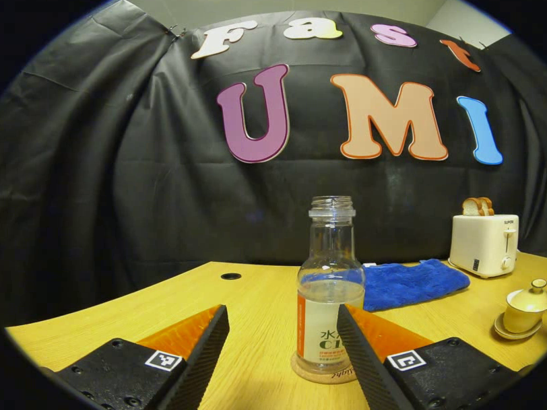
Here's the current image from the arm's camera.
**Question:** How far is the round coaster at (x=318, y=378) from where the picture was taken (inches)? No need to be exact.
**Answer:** 5

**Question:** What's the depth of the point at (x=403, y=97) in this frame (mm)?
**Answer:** 494

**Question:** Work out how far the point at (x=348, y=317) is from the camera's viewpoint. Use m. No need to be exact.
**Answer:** 0.12

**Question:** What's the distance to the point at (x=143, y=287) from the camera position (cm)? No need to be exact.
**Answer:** 61

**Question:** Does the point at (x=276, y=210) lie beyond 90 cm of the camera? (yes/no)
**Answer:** No

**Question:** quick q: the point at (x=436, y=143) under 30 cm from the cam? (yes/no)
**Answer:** No

